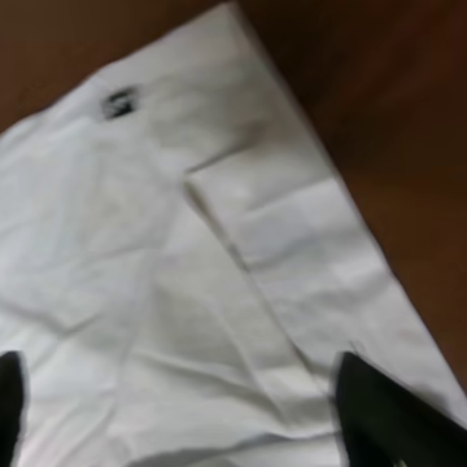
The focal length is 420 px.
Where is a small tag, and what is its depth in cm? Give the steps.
Pixel: (119, 104)
Edges: (103, 112), (137, 95)
Span in pixels = sqrt((137 - 103)^2 + (112 - 95)^2) = 38 px
Real span ≈ 2.3 cm
Distance from the camera = focal length * real span / span in pixels = 420 * 2.3 / 38 = 25.4 cm
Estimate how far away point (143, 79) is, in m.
0.251
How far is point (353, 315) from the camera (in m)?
0.214
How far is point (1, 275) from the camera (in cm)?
27.6
